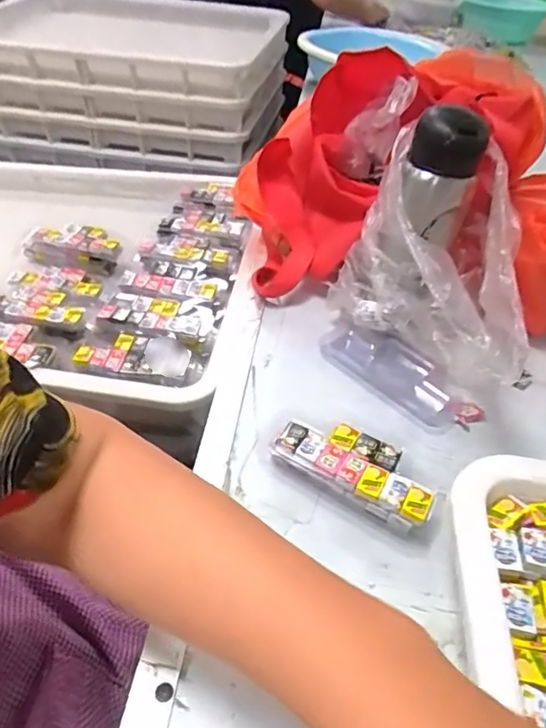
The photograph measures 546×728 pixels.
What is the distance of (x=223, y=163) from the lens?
3.466 feet

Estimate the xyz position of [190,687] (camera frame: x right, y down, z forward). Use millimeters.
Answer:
(-47, 183, 308)

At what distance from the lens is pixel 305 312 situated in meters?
0.571

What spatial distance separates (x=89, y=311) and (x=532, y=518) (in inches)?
19.82

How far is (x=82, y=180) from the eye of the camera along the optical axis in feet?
2.933

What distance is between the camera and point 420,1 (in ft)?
4.716

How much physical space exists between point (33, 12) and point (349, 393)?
4.267 ft

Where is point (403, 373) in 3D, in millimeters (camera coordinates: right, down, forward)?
(125, 10, 520)

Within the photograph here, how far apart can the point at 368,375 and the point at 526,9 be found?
1.267 metres

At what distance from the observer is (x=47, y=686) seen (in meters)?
0.325

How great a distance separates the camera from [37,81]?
3.343 feet

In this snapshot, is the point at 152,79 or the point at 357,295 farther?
the point at 152,79

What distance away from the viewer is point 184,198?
0.825 m

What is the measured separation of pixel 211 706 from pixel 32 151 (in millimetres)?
1140

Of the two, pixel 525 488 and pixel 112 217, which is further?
pixel 112 217

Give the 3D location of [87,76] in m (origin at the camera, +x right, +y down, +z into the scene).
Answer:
(-0.337, -0.523, 0.991)

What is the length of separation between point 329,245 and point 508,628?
394 mm

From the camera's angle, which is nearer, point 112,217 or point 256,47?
point 112,217

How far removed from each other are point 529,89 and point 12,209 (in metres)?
0.769

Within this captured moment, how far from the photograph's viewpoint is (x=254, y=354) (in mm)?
516

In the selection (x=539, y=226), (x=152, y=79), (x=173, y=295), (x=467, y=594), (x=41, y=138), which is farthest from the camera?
(x=41, y=138)

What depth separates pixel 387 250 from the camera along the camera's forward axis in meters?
0.486

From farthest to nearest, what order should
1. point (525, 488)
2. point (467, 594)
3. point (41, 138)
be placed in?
point (41, 138) → point (525, 488) → point (467, 594)
